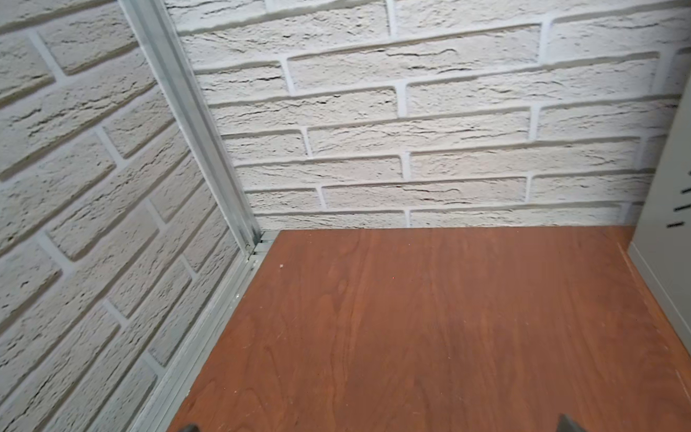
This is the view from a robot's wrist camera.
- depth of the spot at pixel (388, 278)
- 49 cm
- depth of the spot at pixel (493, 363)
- 36 cm
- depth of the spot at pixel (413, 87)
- 47 cm
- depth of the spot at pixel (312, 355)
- 42 cm
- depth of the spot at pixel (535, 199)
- 50 cm
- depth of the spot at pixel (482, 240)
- 50 cm
